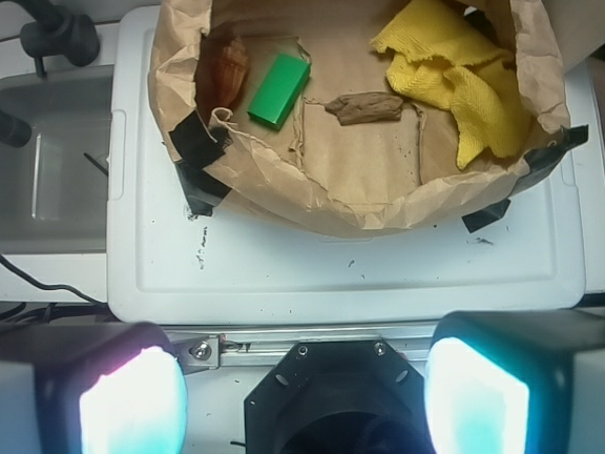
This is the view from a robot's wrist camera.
<question>From the camera, how far is the spot at (244, 178)? A rough figure will do.</question>
<answer>18cm.</answer>
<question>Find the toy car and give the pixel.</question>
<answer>Not visible.</answer>
<question>Where along the depth axis is the green block, counting from the camera? A rough figure will do.</question>
<answer>28cm.</answer>
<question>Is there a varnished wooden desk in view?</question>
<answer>No.</answer>
<question>How far does the spot at (603, 99) sit from the spot at (457, 267)? A rough figure will do.</question>
<answer>24cm.</answer>
